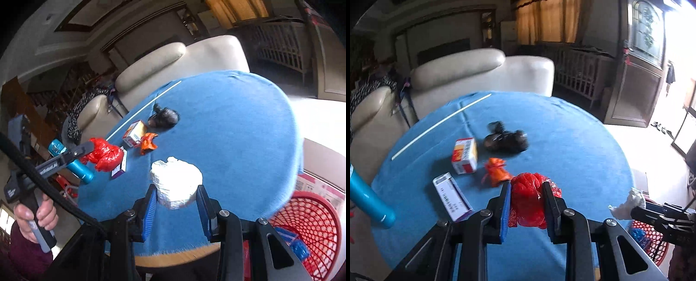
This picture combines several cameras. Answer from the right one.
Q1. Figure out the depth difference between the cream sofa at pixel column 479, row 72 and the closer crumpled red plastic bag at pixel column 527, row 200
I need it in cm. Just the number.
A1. 55.6

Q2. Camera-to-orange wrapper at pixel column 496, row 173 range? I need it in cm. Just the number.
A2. 29.1

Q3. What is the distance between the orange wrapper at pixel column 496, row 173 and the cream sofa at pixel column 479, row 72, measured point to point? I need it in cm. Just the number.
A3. 59.7

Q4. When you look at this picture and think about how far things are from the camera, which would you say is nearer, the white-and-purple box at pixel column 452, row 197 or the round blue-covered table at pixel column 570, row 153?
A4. white-and-purple box

